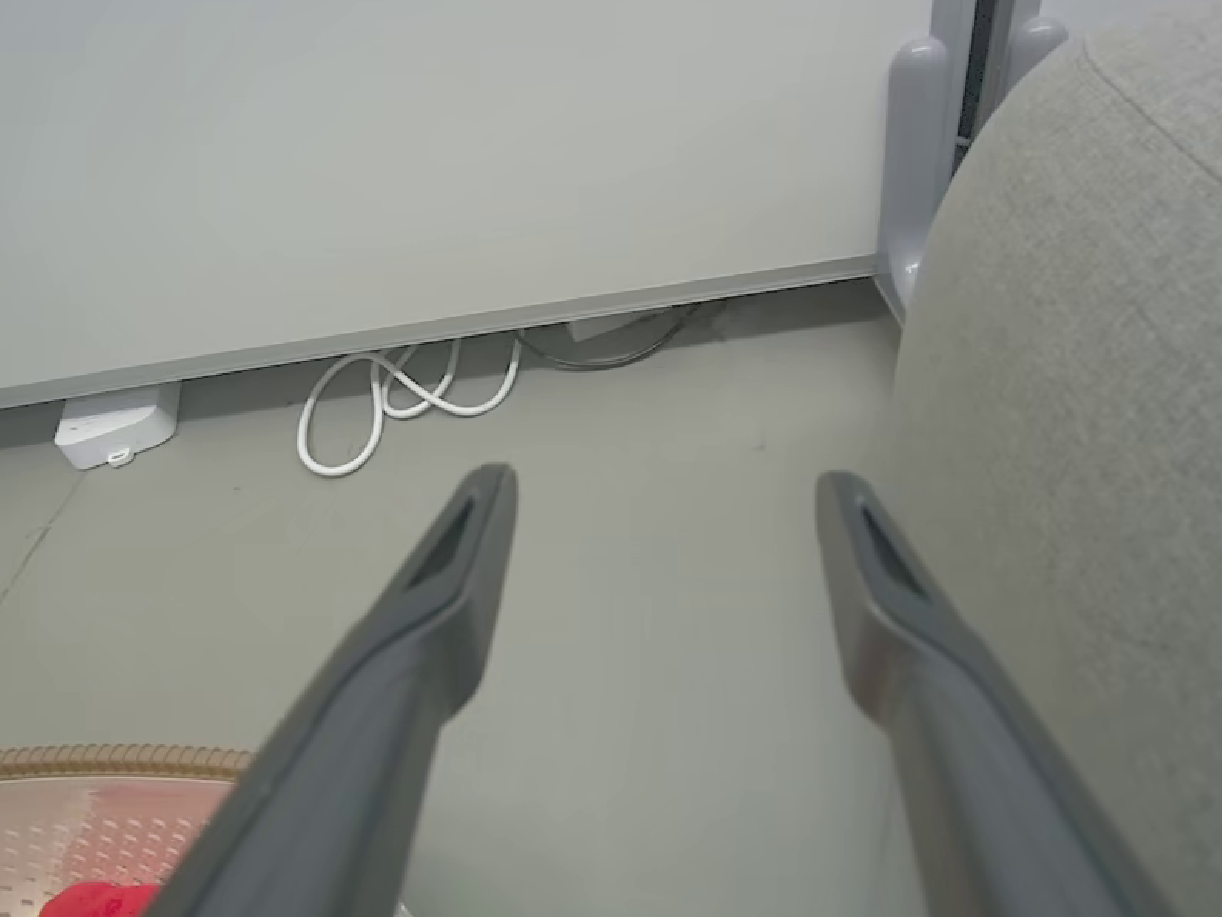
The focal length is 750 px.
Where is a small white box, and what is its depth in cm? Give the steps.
Position in the image: (116, 429)
Edges: (55, 437), (175, 420)
Span in the image = √((175 − 55)² + (437 − 420)²) = 121 px
Actual span ≈ 10.1 cm
Distance = focal length × actual span ÷ span in the image = 750 × 10.1 ÷ 121 = 62.6 cm
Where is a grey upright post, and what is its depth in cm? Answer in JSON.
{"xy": [919, 151], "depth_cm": 53.7}
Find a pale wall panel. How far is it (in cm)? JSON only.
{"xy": [308, 105], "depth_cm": 48.7}
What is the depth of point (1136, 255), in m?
0.184
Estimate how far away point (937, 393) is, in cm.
29.2
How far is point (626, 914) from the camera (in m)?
0.374
